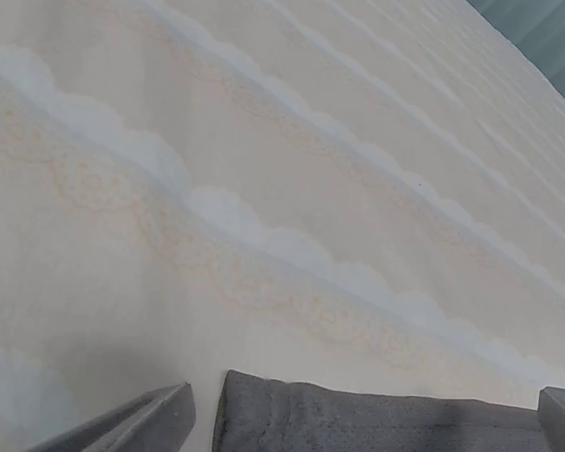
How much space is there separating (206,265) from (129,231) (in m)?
0.025

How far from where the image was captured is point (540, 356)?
0.170 metres

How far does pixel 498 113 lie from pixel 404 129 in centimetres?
21.5

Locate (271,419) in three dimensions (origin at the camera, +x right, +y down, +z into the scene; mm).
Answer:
(-4, 50, 93)

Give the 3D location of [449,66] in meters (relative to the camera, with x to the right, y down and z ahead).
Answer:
(0.173, -0.173, 0.354)

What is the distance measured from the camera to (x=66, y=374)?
0.272 ft

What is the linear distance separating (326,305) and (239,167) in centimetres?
6.0

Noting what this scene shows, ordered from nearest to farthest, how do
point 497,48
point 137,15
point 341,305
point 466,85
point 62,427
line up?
point 62,427 < point 341,305 < point 137,15 < point 466,85 < point 497,48

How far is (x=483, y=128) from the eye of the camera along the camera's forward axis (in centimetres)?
30.2

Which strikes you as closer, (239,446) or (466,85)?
(239,446)

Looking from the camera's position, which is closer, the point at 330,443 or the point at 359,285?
the point at 330,443

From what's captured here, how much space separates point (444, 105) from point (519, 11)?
125.2 cm

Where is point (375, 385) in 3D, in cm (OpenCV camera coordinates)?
(3.0, 5.5, 11.9)

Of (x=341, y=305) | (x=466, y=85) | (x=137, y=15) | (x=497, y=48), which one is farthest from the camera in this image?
(x=497, y=48)

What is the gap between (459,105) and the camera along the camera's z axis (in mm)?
297

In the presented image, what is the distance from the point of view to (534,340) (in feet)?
0.572

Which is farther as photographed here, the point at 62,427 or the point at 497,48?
the point at 497,48

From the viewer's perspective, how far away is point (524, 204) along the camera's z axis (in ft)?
0.865

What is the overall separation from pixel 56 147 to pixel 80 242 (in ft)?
0.108

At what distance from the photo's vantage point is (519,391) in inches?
5.84

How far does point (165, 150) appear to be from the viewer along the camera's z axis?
0.425ft

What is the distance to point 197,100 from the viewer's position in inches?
5.83

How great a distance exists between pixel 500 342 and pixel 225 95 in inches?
6.84
